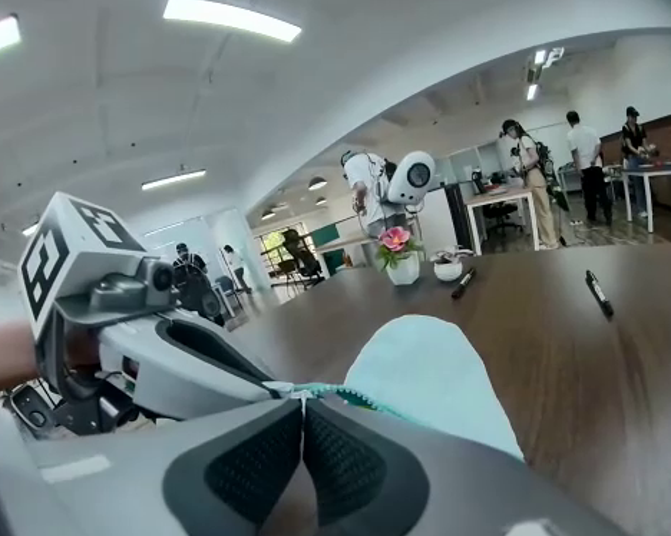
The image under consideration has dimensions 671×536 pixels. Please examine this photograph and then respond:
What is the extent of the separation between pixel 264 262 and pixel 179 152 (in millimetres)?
3037

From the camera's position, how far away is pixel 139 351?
7.0 centimetres

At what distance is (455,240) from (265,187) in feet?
11.812

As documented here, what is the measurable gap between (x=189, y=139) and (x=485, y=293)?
4.899 m

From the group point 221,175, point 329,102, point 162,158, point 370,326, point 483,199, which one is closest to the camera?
point 370,326

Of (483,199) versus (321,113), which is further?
(321,113)

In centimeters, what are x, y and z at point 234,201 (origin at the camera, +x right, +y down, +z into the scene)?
(-242.6, -169.0, 488.1)

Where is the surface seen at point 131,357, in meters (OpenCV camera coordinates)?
(-0.092, 0.039, 0.067)

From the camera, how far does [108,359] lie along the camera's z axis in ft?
0.213

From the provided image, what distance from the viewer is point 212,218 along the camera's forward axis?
4531 mm

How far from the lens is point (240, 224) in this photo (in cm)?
493.2

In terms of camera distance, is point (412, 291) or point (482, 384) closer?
point (482, 384)

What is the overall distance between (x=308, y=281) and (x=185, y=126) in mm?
3596

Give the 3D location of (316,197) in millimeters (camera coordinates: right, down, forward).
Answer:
(-461, -1796, 5369)

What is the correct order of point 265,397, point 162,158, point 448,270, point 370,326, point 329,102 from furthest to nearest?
point 162,158
point 329,102
point 448,270
point 370,326
point 265,397

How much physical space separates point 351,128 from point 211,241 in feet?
12.283

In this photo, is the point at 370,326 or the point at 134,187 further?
the point at 134,187

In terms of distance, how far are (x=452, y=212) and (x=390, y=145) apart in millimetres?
3013

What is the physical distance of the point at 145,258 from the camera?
0.379 feet

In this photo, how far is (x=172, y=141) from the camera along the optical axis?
307.9cm

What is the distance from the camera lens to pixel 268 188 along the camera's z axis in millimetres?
4193

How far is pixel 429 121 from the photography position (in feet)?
13.447

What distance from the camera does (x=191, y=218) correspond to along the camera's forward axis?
4.173 m
